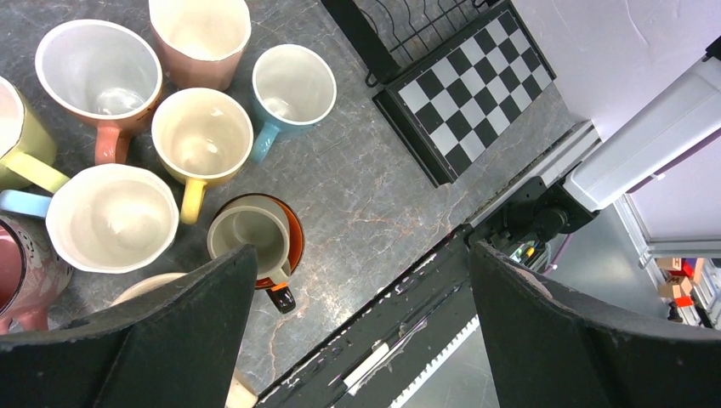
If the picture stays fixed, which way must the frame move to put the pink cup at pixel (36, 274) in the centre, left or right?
left
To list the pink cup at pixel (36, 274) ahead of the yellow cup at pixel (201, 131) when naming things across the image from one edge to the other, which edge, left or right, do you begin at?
left
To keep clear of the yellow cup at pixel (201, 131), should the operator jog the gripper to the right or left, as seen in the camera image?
right
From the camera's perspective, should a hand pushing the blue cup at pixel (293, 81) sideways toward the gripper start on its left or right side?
left
